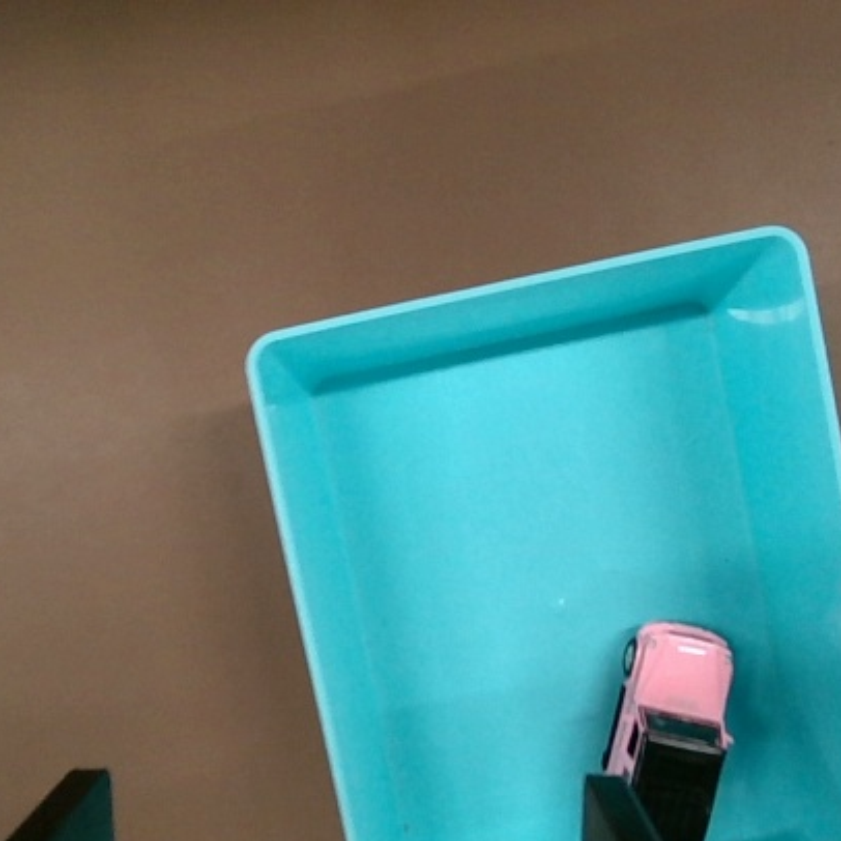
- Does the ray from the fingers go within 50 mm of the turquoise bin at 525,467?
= No.
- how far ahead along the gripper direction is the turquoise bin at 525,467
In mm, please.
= 257
